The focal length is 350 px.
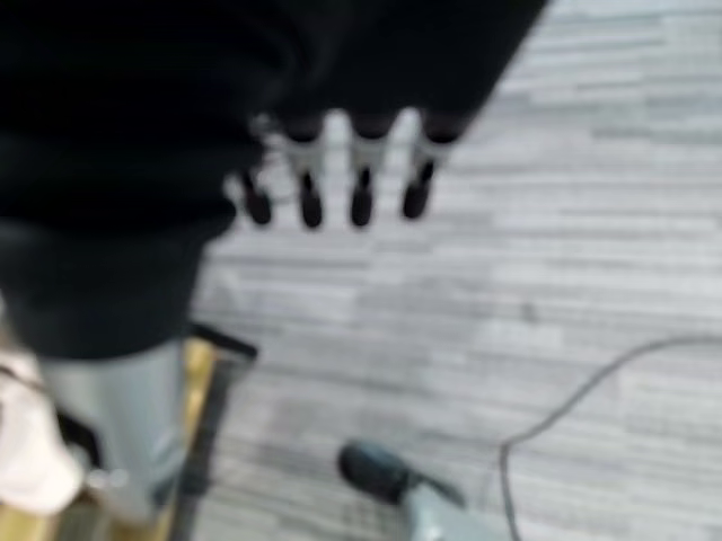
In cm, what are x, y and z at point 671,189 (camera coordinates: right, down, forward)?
(55.9, -16.7, 60.6)

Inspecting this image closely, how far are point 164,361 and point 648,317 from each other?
687mm

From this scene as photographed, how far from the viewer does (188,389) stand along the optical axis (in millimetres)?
585

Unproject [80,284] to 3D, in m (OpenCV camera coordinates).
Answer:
(-0.057, -0.001, 0.078)

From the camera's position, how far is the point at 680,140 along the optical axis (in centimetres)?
63.0

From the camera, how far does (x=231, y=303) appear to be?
770 millimetres

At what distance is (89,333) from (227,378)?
65.9cm

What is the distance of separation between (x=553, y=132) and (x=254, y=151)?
810 millimetres

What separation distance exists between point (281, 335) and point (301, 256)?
17.5 centimetres

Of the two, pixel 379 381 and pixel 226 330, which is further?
pixel 226 330

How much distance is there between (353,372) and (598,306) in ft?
1.366

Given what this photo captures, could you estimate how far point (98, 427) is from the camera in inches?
4.86

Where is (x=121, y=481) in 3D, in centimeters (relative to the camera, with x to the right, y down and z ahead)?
(-9.4, 8.2, 15.0)

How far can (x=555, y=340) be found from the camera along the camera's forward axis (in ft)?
1.887

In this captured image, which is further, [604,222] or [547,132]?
[547,132]

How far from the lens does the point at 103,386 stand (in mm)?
107

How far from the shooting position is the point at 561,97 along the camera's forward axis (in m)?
0.726

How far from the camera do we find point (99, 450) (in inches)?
5.28

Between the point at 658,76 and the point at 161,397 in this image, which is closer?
the point at 161,397

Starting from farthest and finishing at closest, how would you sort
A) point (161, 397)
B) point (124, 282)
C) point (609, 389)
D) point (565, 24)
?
point (565, 24)
point (609, 389)
point (161, 397)
point (124, 282)

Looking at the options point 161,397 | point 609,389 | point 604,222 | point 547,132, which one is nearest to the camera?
point 161,397

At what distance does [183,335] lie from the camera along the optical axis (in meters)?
0.109

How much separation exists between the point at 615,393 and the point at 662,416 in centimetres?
6.2
